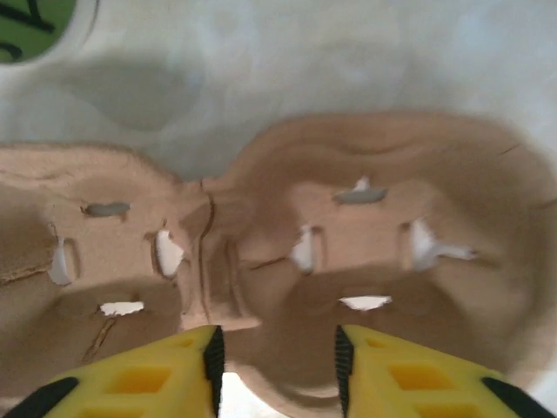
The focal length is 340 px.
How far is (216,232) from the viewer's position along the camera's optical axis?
0.129 metres

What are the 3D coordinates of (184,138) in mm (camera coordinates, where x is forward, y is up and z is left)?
(149, 32, 41)

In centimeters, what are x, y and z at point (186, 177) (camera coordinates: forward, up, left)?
(15.2, 1.6, 4.1)

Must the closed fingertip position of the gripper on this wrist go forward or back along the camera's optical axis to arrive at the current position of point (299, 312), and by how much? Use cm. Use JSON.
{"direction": "forward", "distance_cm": 5.1}

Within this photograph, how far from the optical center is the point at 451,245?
5.66 inches

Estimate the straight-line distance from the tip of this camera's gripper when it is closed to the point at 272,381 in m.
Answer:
0.034

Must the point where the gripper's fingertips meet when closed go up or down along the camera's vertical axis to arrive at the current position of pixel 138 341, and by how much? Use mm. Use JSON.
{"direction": "down", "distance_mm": 23}

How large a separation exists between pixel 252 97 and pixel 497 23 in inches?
3.95

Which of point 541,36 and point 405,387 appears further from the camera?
point 541,36

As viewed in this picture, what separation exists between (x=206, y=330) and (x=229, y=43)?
11.5 cm

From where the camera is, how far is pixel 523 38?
0.133m

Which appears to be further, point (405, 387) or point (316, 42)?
point (316, 42)

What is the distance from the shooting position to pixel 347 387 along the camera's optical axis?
0.080 m

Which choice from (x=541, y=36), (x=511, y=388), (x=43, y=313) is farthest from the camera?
(x=43, y=313)

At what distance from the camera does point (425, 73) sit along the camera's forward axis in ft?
0.451

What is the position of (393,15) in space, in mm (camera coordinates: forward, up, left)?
(135, 79, -46)

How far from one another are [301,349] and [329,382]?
17 mm

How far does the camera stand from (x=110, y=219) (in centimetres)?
15.7

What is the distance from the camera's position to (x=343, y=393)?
8.5 centimetres

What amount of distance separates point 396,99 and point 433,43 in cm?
2.6

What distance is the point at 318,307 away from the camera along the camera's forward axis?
14.9 cm

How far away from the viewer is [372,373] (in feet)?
0.215

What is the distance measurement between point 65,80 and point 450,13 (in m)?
0.164

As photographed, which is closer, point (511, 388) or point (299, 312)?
point (511, 388)

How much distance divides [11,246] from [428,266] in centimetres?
18.0

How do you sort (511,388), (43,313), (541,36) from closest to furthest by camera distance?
(511,388), (541,36), (43,313)

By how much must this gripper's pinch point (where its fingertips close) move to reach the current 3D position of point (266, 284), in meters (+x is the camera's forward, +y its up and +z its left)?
(0.048, 0.006, 0.006)
